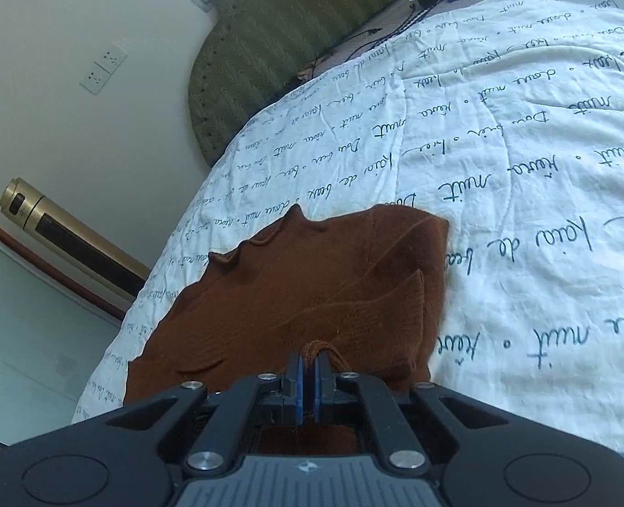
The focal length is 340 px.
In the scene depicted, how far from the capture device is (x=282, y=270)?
35.3cm

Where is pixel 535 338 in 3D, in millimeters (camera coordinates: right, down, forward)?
(121, 44, 154)

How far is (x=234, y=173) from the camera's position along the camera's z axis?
0.62 m

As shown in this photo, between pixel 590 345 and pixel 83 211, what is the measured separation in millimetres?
1392

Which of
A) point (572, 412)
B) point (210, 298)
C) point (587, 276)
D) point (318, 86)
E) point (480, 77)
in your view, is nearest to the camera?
point (572, 412)

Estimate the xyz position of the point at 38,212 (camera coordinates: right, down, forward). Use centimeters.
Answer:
(-85.2, -14.7, 82.3)

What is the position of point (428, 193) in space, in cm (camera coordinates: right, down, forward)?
(9.9, -5.2, 28.0)

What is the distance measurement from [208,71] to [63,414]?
46.15 inches

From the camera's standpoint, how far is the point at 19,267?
3.229 ft

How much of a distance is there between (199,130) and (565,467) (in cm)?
119.6

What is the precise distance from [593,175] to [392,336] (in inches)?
7.10

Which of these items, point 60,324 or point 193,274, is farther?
point 60,324

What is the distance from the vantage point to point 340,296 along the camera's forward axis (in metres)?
0.27

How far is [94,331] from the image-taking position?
113.5cm

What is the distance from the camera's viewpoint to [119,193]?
1.10 meters

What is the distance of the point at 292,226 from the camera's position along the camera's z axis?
386 mm

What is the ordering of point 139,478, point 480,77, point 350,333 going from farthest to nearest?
1. point 480,77
2. point 350,333
3. point 139,478

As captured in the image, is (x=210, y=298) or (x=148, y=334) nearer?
(x=210, y=298)

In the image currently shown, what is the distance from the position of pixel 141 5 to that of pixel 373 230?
1.16 metres

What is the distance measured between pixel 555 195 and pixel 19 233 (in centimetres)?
156.3

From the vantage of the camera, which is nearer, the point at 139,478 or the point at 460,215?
the point at 139,478

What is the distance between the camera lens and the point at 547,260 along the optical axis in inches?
6.78

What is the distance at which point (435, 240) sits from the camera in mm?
220
